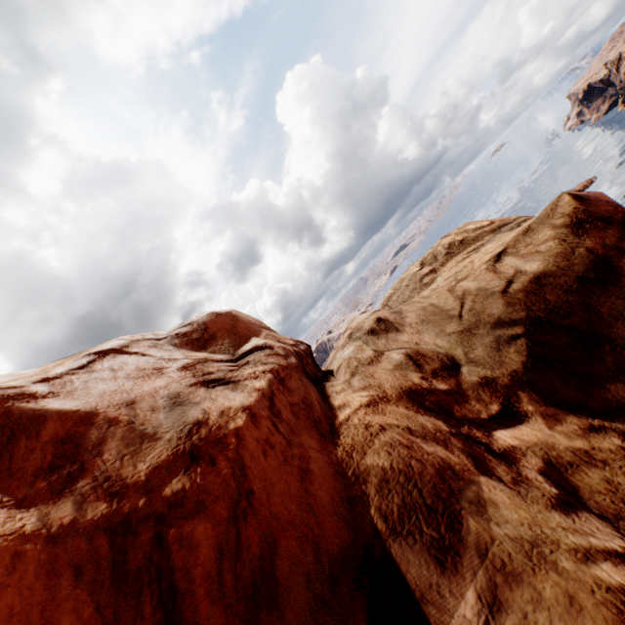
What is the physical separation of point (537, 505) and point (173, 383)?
494 centimetres

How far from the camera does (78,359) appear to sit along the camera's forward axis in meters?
5.29

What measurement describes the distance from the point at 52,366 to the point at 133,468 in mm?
3113

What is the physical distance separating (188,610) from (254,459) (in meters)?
1.35

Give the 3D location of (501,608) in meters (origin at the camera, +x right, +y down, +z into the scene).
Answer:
(1.49, 2.33, 2.46)

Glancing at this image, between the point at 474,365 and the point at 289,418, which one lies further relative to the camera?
the point at 474,365

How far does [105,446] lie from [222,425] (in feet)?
3.96

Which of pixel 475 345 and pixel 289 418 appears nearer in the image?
pixel 289 418

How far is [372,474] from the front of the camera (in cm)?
386

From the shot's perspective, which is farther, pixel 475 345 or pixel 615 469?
pixel 475 345

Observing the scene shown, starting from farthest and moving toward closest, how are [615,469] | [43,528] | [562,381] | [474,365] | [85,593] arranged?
1. [474,365]
2. [562,381]
3. [615,469]
4. [43,528]
5. [85,593]

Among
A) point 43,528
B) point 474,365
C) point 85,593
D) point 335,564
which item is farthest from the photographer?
point 474,365

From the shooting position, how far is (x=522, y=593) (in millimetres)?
2479

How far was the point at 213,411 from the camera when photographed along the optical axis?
4.12 metres

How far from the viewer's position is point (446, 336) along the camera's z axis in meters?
7.00

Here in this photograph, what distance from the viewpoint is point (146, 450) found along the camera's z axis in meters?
3.41

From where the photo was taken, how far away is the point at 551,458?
4.06m

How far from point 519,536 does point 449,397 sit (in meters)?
2.65

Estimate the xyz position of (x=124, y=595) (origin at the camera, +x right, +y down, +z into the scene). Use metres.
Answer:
(-1.42, 2.13, 2.36)

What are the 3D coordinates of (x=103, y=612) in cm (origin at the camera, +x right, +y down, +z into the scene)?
(-154, 221, 230)

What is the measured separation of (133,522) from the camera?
2.62m

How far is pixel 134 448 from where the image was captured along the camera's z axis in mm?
3412

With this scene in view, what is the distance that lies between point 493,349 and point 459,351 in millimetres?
727
